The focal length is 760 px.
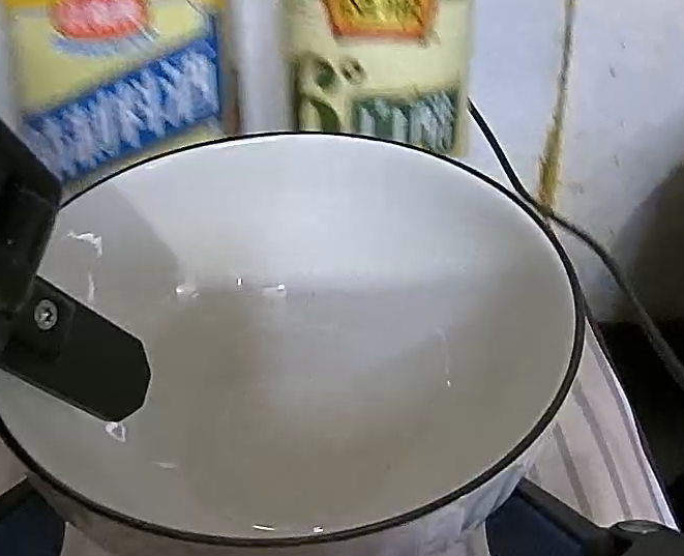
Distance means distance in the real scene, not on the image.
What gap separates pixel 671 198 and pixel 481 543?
0.706ft

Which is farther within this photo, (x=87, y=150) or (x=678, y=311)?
(x=678, y=311)

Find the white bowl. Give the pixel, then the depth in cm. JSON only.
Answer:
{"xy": [317, 342], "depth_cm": 17.5}

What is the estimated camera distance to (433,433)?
5.95 inches

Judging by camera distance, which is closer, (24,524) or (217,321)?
(24,524)

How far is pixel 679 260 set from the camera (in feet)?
1.153

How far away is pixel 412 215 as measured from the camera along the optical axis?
0.176m

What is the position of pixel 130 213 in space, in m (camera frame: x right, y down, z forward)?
(-0.048, -0.015, 0.171)

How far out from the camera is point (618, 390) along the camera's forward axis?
25.1cm

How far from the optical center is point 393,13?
0.231m

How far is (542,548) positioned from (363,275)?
85 millimetres

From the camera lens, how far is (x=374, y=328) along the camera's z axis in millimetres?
175

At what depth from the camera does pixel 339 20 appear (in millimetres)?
234

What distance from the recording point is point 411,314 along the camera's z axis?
17.3 centimetres

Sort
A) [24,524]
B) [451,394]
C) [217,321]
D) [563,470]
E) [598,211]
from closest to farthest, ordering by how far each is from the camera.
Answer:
[24,524], [451,394], [217,321], [563,470], [598,211]

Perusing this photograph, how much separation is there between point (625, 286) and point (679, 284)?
3.1 cm

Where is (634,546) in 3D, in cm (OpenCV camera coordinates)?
(3.7, 3.3, 8.7)

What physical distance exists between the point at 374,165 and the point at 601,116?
0.608 feet
